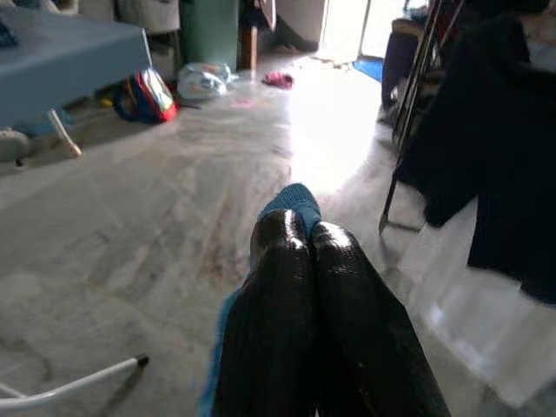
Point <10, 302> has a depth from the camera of 874 mm.
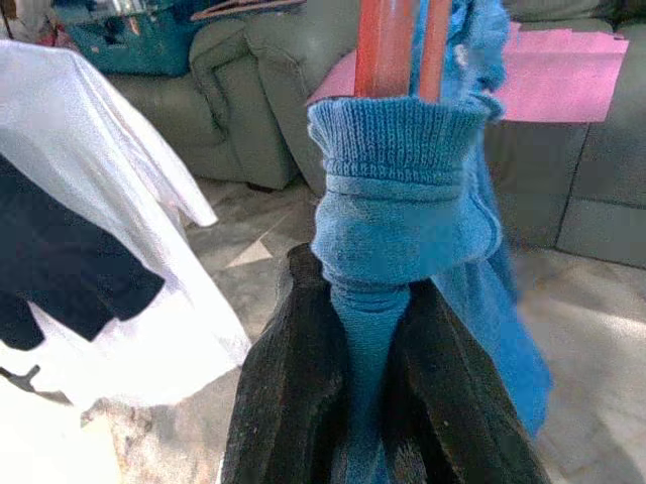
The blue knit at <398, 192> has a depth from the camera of 62 mm.
